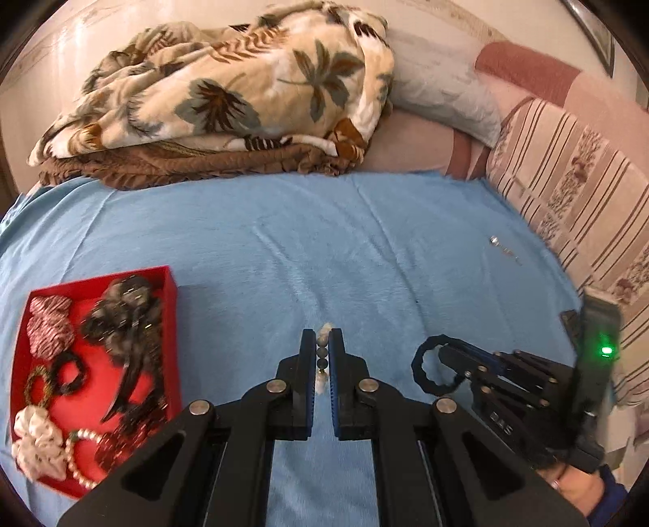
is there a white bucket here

Nope

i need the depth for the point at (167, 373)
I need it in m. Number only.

0.156

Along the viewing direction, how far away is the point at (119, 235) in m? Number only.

0.278

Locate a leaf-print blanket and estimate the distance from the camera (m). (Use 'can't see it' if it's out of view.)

(227, 93), 0.298 m

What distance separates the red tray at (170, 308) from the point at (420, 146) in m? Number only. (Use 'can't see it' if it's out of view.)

0.580

